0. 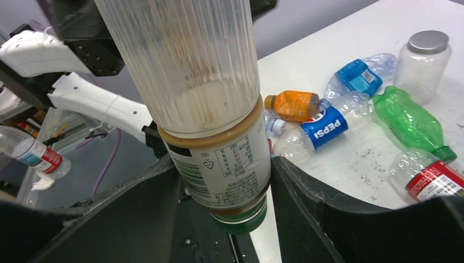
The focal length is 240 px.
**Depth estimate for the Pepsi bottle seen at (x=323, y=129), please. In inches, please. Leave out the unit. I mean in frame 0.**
17.4

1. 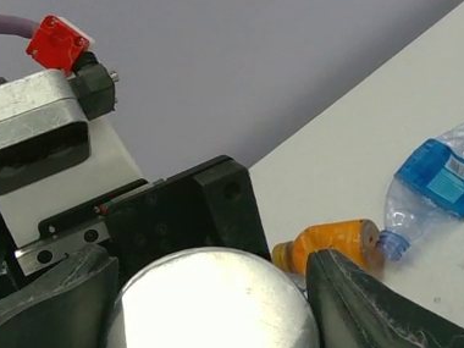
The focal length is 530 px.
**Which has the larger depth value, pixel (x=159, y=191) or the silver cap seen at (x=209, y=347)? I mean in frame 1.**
pixel (x=159, y=191)

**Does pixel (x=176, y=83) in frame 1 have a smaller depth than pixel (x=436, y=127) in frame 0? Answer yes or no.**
no

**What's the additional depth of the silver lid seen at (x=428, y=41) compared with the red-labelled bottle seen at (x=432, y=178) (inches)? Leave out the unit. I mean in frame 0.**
2.5

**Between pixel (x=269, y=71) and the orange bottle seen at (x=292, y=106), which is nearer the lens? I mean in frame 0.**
orange bottle seen at (x=292, y=106)

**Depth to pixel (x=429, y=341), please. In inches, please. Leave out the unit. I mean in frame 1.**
3.2

